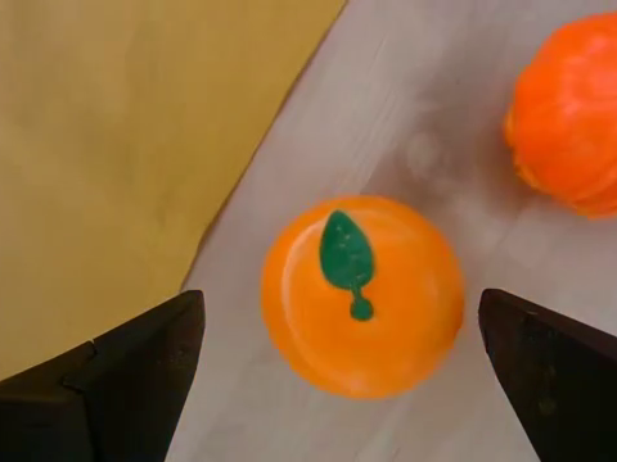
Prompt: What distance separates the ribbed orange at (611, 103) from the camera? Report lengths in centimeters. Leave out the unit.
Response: 9.2

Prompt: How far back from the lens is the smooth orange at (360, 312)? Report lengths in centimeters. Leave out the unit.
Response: 8.7

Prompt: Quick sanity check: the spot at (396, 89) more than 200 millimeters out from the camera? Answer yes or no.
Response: No.

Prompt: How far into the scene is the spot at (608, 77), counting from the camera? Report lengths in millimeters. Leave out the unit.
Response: 94

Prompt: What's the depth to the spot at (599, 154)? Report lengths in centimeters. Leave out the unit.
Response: 9.5

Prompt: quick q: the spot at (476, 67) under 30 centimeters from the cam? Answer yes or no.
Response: Yes.

